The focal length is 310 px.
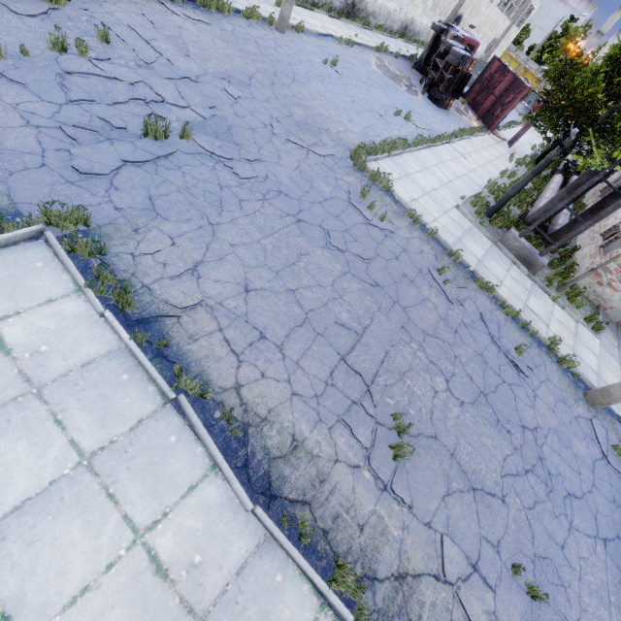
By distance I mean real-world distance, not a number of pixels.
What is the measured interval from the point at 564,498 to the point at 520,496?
4.31 feet

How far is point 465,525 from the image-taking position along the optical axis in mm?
4922

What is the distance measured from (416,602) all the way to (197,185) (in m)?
7.72

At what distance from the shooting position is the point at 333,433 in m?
4.78

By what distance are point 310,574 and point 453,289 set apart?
291 inches

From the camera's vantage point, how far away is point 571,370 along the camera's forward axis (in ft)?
29.8

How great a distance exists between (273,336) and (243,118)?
22.2 ft

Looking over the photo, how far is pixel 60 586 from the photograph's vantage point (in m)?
2.82

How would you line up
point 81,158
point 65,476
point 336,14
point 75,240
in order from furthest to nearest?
point 336,14 → point 81,158 → point 75,240 → point 65,476

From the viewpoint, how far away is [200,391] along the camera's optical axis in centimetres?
407

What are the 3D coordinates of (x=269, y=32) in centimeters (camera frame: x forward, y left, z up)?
(1338, 178, 1198)

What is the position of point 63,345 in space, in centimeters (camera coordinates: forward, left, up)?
(384, 305, -44)

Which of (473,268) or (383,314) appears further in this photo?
(473,268)

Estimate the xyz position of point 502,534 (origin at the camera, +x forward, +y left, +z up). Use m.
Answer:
(5.13, -3.17, -3.69)

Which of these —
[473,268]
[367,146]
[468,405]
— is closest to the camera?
[468,405]

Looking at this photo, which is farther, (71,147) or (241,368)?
(71,147)

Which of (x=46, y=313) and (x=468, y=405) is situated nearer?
(x=46, y=313)

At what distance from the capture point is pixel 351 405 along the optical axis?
519 cm

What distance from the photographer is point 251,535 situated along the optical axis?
12.0 feet

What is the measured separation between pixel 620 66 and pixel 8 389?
15.7 metres

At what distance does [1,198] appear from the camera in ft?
14.7

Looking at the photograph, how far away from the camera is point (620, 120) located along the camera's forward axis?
9.03 meters

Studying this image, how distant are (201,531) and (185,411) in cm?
132
